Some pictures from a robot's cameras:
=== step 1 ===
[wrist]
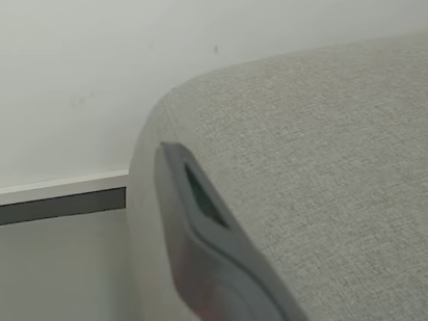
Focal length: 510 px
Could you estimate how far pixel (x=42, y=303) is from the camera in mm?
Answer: 676 mm
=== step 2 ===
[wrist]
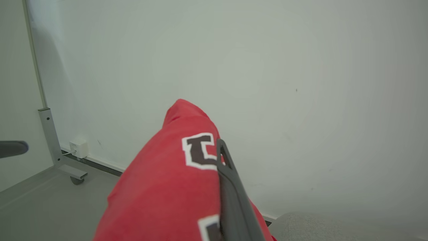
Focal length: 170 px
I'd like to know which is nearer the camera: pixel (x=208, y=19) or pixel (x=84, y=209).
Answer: pixel (x=208, y=19)
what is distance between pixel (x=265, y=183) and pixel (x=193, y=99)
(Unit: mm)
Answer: 431 mm
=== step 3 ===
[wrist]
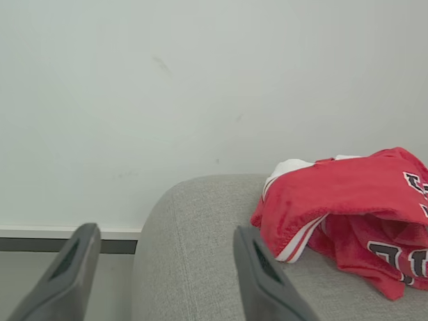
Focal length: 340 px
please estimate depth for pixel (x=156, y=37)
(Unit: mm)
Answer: 606 mm
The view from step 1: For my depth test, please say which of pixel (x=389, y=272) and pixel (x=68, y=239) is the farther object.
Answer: pixel (x=68, y=239)
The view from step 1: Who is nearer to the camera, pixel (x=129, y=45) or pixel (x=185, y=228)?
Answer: pixel (x=185, y=228)
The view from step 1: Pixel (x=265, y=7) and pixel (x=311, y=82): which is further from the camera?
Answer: pixel (x=265, y=7)
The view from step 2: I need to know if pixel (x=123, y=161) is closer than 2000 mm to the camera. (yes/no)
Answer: yes
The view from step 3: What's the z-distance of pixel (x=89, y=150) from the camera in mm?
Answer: 659 mm
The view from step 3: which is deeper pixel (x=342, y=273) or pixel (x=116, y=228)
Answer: pixel (x=116, y=228)
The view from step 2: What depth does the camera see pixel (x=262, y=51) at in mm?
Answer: 494 mm
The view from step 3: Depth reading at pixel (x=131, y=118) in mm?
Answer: 652 mm
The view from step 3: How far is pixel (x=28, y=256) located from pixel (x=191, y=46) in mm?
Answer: 574 mm
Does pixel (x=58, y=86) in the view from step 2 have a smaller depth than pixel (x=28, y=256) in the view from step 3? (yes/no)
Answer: no
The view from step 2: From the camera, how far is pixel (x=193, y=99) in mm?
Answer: 619 mm
